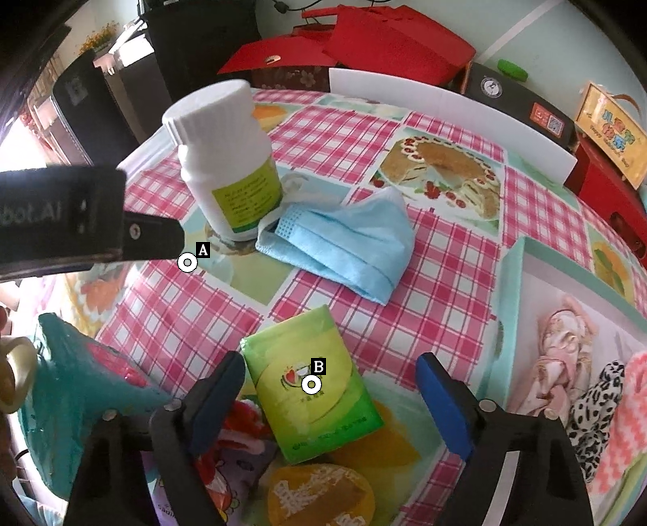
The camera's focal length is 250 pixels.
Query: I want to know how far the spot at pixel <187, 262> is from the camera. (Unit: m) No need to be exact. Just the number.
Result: 0.16
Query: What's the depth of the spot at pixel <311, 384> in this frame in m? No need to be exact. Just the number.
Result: 0.10
